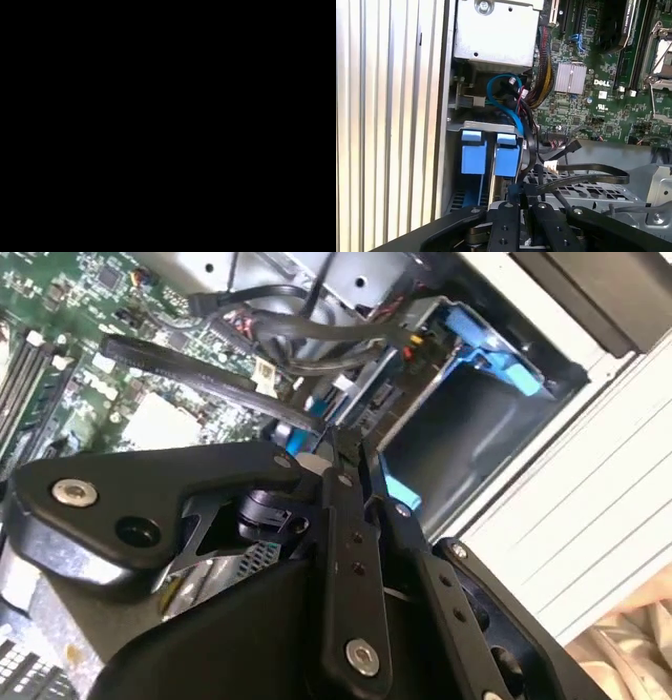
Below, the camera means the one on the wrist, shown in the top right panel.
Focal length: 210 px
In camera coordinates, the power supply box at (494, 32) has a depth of 15.9 cm.
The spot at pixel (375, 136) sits 32.4 cm from the camera.
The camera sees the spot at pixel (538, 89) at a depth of 24.8 cm.
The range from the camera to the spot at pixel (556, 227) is 9.3 cm.
